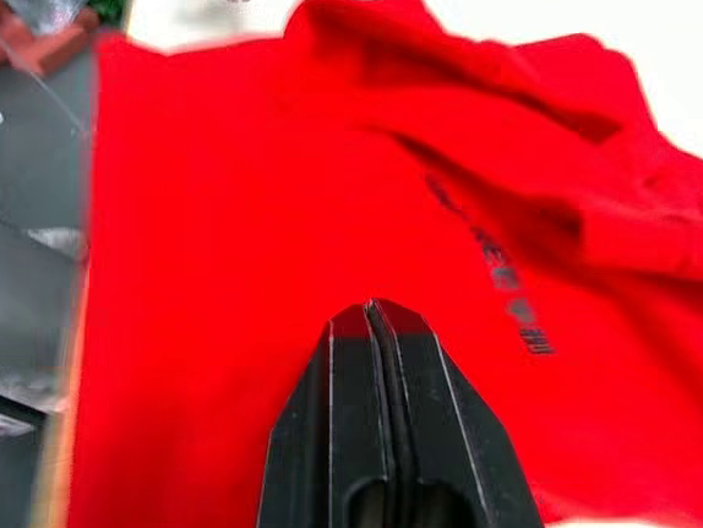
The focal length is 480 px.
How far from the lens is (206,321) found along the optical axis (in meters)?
0.11

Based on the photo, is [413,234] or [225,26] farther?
[225,26]

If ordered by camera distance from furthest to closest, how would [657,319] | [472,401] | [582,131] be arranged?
[582,131] → [657,319] → [472,401]

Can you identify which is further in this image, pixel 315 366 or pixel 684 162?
pixel 684 162

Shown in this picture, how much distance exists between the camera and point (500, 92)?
7.09 inches

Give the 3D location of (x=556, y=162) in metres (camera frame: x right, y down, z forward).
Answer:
(0.069, -0.034, 0.162)

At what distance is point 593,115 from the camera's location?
181mm

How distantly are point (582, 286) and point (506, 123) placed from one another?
0.215 feet

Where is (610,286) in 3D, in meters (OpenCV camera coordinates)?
(0.076, 0.006, 0.140)

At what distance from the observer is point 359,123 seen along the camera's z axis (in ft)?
0.59

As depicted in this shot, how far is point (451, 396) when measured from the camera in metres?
0.07

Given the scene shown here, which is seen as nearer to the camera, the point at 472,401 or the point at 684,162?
the point at 472,401

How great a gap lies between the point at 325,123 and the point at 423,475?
0.15 meters

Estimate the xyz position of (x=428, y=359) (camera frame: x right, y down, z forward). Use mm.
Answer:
(11, 14, 72)

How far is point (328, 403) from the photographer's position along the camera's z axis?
2.54 inches

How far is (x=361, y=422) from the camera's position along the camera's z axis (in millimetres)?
61

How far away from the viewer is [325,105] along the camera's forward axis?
183mm

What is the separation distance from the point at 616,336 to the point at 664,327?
14 mm

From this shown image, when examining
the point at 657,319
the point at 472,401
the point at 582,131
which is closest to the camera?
the point at 472,401

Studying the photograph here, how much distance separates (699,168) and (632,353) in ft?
0.32

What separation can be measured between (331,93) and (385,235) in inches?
2.84

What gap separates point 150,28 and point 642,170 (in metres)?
0.24

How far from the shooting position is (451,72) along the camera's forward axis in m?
0.18
